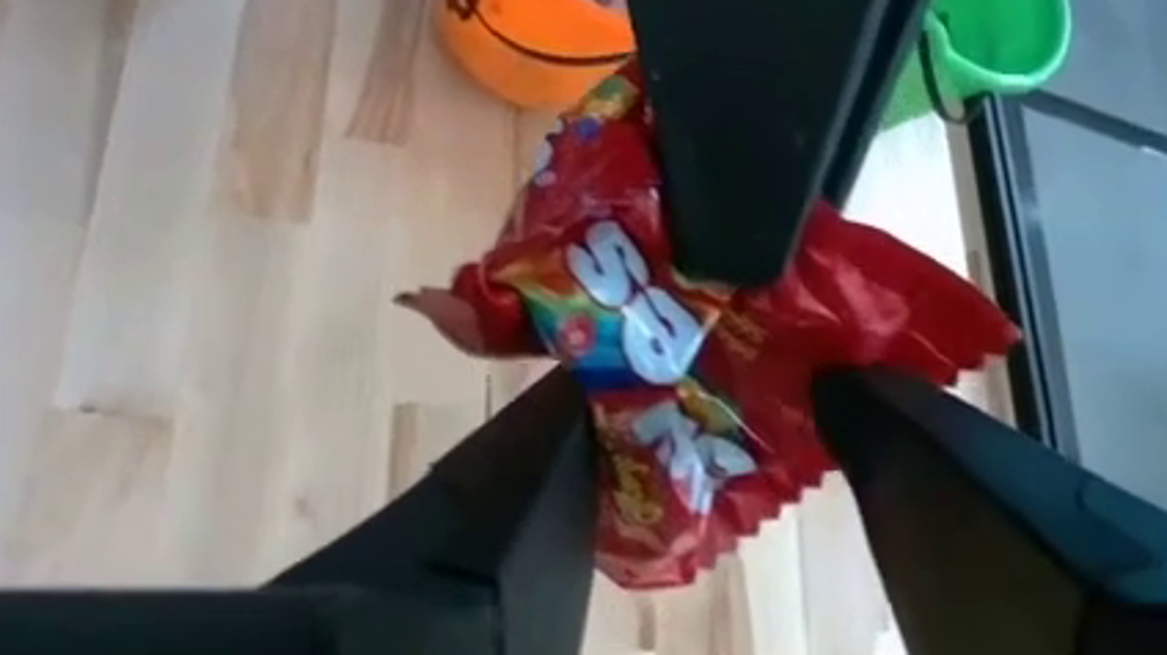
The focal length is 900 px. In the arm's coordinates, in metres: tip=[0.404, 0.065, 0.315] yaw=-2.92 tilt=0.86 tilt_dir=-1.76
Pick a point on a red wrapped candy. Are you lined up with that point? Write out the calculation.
Red wrapped candy: at (667, 350)
Where the gripper would land if lowered vertically: (753, 411)
Offset right in the picture ≈ -0.015 m
Offset up in the picture ≈ 0.003 m
Picture right, in the arm's axes = (cos(yaw), sin(yaw)) = (cos(-2.92), sin(-2.92)) = (-0.976, -0.220)
Picture up, in the arm's axes = (-sin(yaw), cos(yaw)) = (0.220, -0.976)
Move = offset right × picture right + offset up × picture up = -0.015 × (-0.976, -0.220) + 0.003 × (0.220, -0.976) = (0.015, 0.000) m
Target = tip + move = (0.404, 0.065) + (0.015, 0.000) = (0.419, 0.065) m
Length of the move = √(0.015² + 0.000²) = 0.015 m
Lined up (within 0.02 m)? 0.015 < 0.02, so yes
